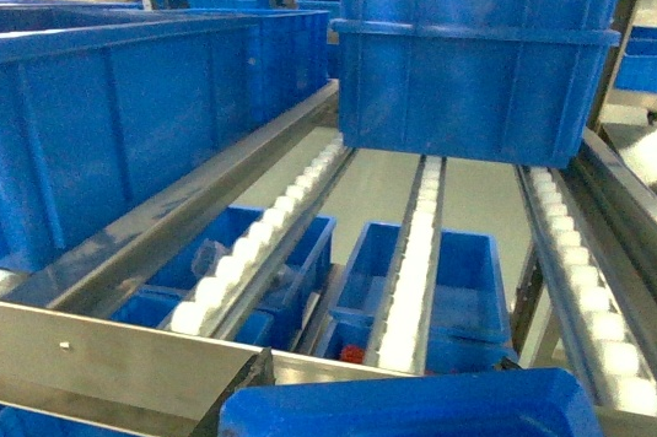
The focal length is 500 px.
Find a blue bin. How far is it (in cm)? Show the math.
Location: (477, 71)
Edge pixels: (340, 64), (603, 64)
Apparent size = 603 − 340 = 263 px
Actual size ≈ 32.4 cm
Distance = focal length × actual size ÷ apparent size = 500 × 32.4 ÷ 263 = 61.6 cm
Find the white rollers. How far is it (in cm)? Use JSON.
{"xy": [409, 292], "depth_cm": 38.7}
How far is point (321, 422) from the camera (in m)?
0.062
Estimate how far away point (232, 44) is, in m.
0.648
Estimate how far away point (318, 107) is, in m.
0.888
